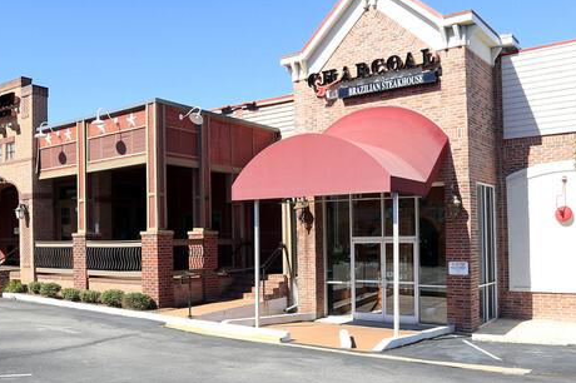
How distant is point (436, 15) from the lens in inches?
657

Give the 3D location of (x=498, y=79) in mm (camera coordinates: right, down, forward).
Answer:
(5625, -3060, 18699)

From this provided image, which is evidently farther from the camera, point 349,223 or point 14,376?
point 349,223

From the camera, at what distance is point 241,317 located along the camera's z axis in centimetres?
1823

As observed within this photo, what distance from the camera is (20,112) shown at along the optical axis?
1036 inches

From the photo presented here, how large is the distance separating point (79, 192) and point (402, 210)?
1203 centimetres

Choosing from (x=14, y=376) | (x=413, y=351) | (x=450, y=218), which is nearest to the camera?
(x=14, y=376)

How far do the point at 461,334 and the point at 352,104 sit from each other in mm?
6499

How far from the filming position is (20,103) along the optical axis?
26306mm

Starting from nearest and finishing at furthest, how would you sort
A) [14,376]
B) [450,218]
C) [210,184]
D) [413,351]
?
1. [14,376]
2. [413,351]
3. [450,218]
4. [210,184]

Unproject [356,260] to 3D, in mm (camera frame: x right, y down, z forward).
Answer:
(1763, 1838, 18184)

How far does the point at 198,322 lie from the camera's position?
16.9 meters

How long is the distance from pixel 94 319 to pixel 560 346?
11385 millimetres

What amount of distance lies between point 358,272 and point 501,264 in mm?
3785

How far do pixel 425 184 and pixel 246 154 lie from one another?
10.9 m

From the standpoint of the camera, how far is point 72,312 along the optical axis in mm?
19674

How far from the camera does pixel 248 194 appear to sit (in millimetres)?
16291

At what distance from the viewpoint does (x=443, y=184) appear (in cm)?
1672

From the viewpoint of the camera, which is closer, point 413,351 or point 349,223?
point 413,351

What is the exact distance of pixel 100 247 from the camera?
22572 mm

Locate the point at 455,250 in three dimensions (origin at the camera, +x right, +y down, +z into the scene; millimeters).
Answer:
(3890, 1385, 16478)

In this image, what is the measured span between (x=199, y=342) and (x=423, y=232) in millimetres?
6467

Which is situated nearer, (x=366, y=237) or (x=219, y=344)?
(x=219, y=344)
